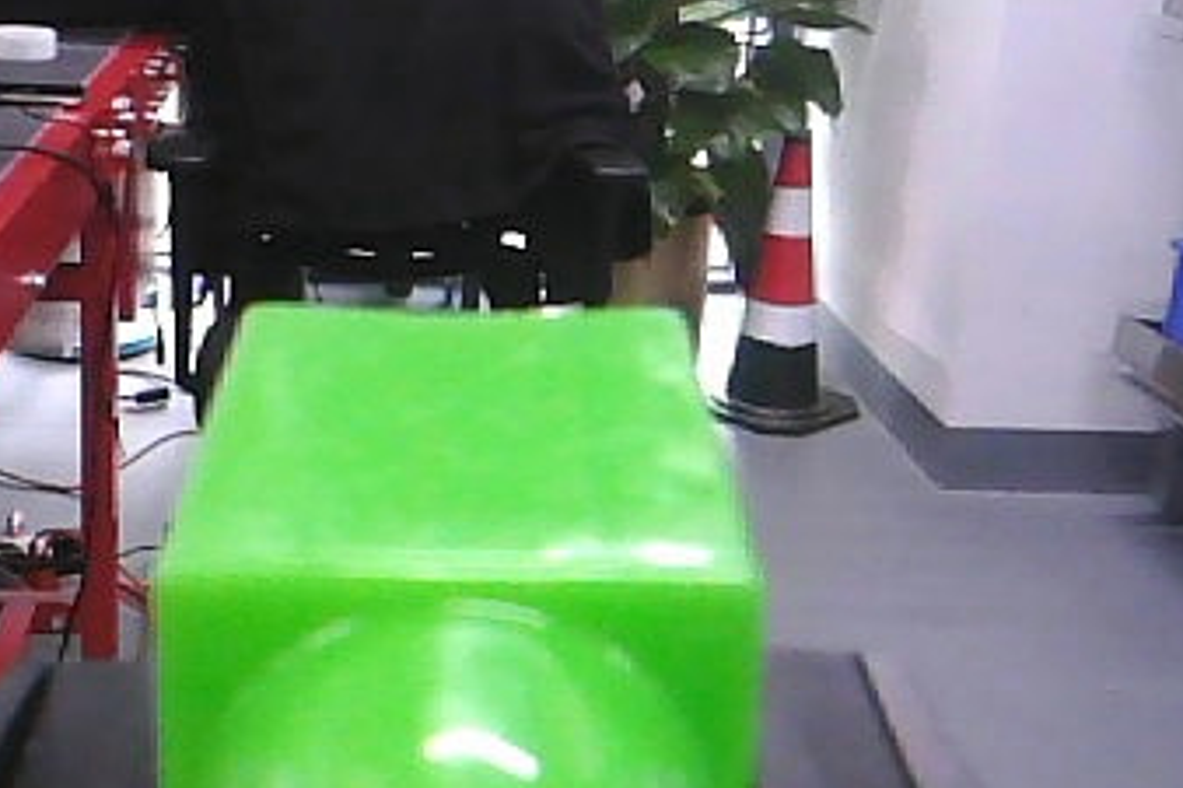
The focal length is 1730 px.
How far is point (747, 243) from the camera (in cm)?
312.3
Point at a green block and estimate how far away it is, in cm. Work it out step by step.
Pixel: (463, 499)
Opposite edges: (158, 748), (756, 753)
Span in pixels = sqrt((756 - 158)^2 + (753 - 748)^2) = 598 px
Actual span ≈ 3.1 cm
Distance = focal length * actual span / span in pixels = 1730 * 3.1 / 598 = 9.0 cm
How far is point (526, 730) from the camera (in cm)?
8.2
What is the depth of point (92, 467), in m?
2.056
